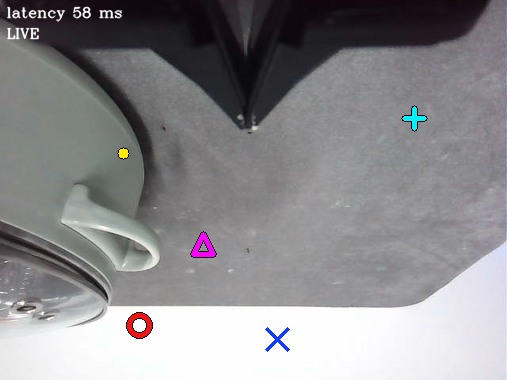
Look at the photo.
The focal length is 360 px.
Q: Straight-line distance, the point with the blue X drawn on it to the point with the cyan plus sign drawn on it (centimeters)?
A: 55.3 cm
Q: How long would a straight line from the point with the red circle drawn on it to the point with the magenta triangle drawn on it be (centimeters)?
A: 34.6 cm
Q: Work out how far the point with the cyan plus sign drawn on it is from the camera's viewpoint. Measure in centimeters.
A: 29.3 cm
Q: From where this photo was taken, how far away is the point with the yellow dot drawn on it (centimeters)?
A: 25.7 cm
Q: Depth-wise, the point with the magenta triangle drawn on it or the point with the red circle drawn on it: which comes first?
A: the point with the magenta triangle drawn on it
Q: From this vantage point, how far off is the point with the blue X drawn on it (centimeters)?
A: 71.0 cm
